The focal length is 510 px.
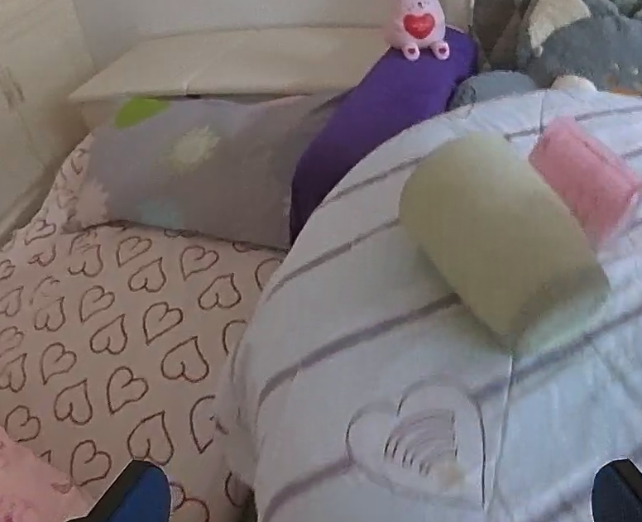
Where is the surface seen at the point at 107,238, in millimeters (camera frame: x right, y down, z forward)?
(-488, -60, 1093)

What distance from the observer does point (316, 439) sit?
0.226 m

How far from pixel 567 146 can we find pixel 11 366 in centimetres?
101.8

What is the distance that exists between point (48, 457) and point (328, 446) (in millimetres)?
716

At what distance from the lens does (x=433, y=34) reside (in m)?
0.845

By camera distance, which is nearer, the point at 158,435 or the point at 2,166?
the point at 158,435

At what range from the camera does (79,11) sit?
161.4cm

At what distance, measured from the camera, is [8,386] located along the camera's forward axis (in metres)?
0.841

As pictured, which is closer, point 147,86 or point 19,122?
point 147,86

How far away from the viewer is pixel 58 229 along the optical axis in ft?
3.810

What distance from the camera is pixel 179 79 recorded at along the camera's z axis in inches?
49.21

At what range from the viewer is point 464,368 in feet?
0.783

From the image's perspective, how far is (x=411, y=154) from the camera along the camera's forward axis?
38.0 centimetres

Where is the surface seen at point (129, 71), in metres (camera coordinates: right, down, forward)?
(-0.586, -0.580, 1.399)

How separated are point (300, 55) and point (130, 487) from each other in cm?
126.4

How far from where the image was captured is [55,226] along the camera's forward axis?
1.174 meters

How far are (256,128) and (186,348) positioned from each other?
0.449 metres

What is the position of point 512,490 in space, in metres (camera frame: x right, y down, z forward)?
(0.081, 0.097, 0.190)

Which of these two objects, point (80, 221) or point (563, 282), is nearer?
point (563, 282)

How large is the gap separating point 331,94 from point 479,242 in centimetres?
86.4

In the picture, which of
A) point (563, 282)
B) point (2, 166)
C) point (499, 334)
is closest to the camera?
point (563, 282)

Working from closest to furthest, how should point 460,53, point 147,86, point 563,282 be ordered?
point 563,282
point 460,53
point 147,86

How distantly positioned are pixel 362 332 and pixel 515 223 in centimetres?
9.7
